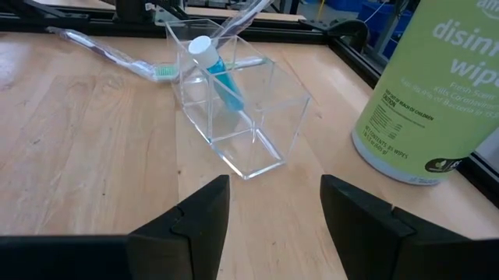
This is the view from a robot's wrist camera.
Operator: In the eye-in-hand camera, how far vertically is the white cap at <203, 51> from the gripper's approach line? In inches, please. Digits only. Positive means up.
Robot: 2
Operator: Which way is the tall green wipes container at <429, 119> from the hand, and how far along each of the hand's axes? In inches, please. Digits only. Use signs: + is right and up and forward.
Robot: (5, 0, 4)
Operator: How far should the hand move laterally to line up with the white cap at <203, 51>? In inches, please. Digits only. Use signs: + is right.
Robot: -2
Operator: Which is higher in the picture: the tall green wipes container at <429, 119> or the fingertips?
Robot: the tall green wipes container at <429, 119>
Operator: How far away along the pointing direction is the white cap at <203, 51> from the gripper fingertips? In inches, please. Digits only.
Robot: 6
